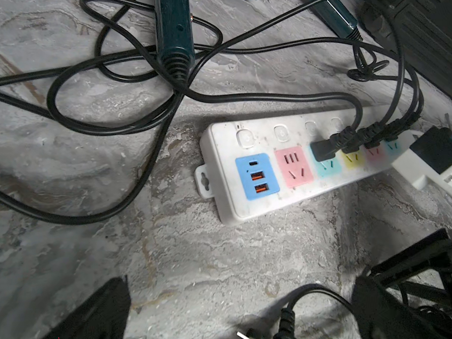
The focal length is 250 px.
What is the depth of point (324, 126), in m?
0.265
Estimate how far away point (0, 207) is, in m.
0.148
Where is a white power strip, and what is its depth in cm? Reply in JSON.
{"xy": [261, 172], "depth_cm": 20.7}
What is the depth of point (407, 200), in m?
0.331
